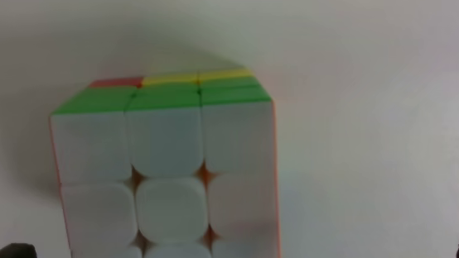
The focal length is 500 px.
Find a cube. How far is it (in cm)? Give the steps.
Position in the image: (168, 207)
Endpoints: (61, 198), (276, 181)
Size in the image = √((276 - 61)² + (198 - 181)²) = 216 px
Actual size ≈ 5.5 cm
Distance from the camera = focal length × actual size / size in the image = 500 × 5.5 / 216 = 12.7 cm
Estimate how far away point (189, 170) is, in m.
0.13
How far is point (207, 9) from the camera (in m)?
0.17
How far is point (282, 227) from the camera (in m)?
0.19
